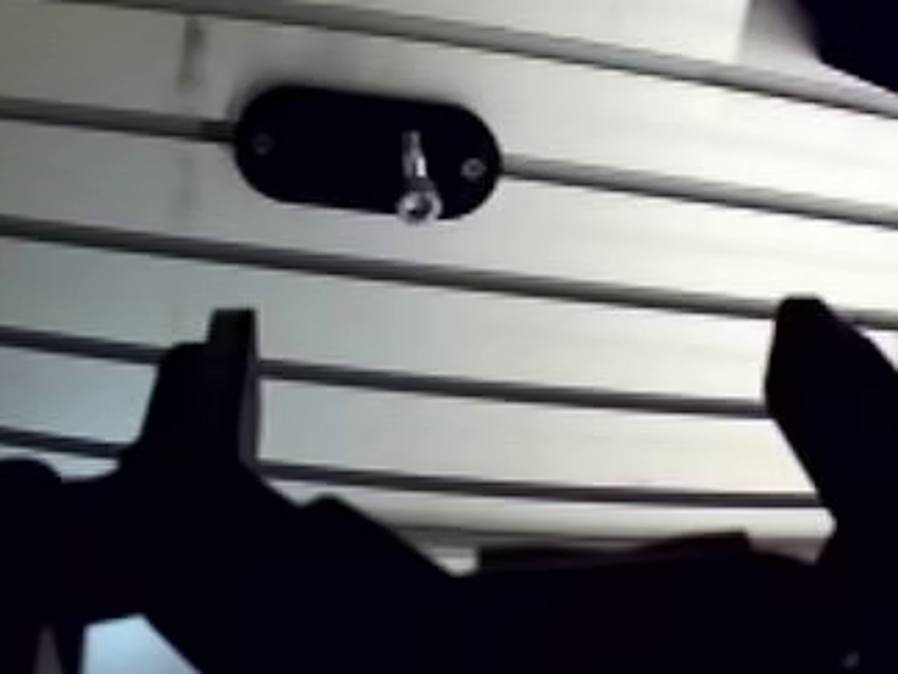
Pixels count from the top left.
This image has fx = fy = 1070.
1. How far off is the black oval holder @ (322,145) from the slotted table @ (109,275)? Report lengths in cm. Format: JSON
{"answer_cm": 10.7}
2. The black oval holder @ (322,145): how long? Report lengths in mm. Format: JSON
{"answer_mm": 107}
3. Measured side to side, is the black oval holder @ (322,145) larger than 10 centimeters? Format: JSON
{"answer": false}
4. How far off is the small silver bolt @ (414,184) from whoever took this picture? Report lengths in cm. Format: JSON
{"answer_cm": 37.7}
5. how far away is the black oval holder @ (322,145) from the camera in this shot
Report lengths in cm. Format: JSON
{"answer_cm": 40.8}
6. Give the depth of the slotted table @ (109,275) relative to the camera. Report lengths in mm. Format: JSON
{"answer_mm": 436}
